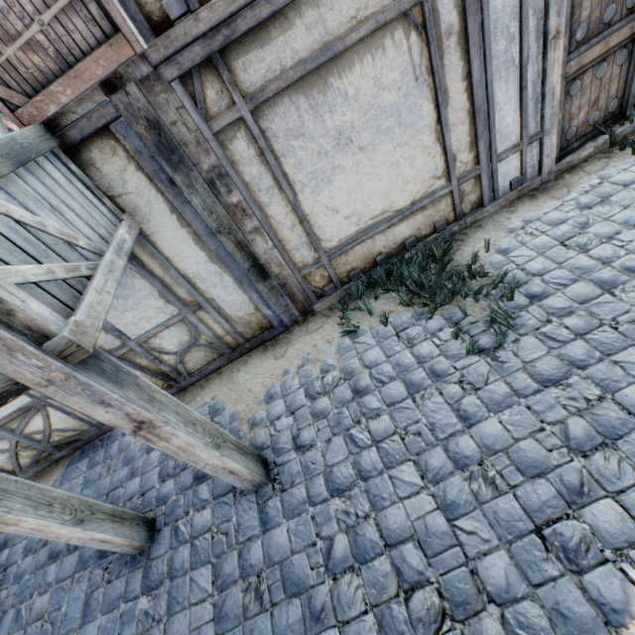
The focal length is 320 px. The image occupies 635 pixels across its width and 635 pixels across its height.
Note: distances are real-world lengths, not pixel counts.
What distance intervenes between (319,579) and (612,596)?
180 centimetres

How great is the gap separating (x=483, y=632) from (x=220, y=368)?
145 inches

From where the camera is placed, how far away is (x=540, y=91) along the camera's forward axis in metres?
3.44

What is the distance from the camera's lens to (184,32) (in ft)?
7.82

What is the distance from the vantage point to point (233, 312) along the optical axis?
403 centimetres

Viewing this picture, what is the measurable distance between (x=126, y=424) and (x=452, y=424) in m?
2.50

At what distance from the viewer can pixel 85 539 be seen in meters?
2.79

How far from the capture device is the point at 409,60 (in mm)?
2930

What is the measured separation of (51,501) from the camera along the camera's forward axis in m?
2.56

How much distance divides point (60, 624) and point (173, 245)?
386 centimetres

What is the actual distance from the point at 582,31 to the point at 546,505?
4.48m

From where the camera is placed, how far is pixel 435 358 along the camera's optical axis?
3.19 m

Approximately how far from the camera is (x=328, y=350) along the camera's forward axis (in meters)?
3.86

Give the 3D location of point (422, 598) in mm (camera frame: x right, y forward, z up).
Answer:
(692, 2100, -1860)

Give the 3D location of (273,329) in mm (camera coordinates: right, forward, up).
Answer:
(-602, 4332, -169)

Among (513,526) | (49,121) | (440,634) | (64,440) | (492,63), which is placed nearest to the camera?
(440,634)

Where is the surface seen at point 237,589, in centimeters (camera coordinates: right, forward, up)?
(-65, 260, -223)

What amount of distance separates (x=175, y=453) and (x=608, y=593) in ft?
9.30

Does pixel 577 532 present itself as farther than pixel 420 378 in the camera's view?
No

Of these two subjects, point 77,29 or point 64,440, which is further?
point 64,440

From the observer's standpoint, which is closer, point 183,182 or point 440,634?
point 440,634

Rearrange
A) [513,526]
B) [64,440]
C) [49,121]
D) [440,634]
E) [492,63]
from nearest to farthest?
[440,634]
[513,526]
[49,121]
[492,63]
[64,440]

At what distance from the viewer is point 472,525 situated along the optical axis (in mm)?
2230
